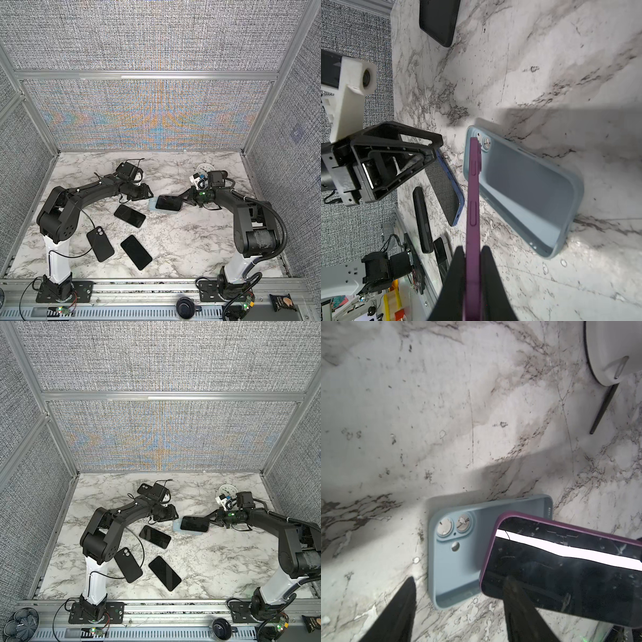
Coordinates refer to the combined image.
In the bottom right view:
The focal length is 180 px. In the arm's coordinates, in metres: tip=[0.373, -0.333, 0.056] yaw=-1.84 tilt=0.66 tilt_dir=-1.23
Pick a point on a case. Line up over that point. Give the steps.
Case: at (458, 565)
Where the gripper would land: (421, 552)
Offset right in the picture ≈ 0.032 m
Offset up in the picture ≈ -0.019 m
Picture right, in the arm's axes = (cos(yaw), sin(yaw)) = (cos(-1.84), sin(-1.84)) = (-0.266, -0.964)
Picture up, in the arm's axes = (-sin(yaw), cos(yaw)) = (0.964, -0.266)
Move = offset right × picture right + offset up × picture up = 0.032 × (-0.266, -0.964) + (-0.019) × (0.964, -0.266) = (-0.027, -0.026) m
New position = tip + move = (0.373, -0.333) + (-0.027, -0.026) = (0.346, -0.359) m
Distance to move = √((-0.027)² + (-0.026)²) = 0.037 m
Lined up already (within 0.02 m)? 0.037 ≥ 0.02, so no
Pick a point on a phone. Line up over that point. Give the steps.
Phone: at (569, 571)
Where the gripper would land: (421, 552)
Offset right in the picture ≈ 0.095 m
Offset up in the picture ≈ -0.015 m
Picture right, in the arm's axes = (cos(yaw), sin(yaw)) = (cos(-1.84), sin(-1.84)) = (-0.266, -0.964)
Picture up, in the arm's axes = (-sin(yaw), cos(yaw)) = (0.964, -0.266)
Move = offset right × picture right + offset up × picture up = 0.095 × (-0.266, -0.964) + (-0.015) × (0.964, -0.266) = (-0.040, -0.088) m
New position = tip + move = (0.373, -0.333) + (-0.040, -0.088) = (0.333, -0.421) m
Distance to move = √((-0.040)² + (-0.088)²) = 0.097 m
Lined up already (within 0.02 m)? 0.097 ≥ 0.02, so no
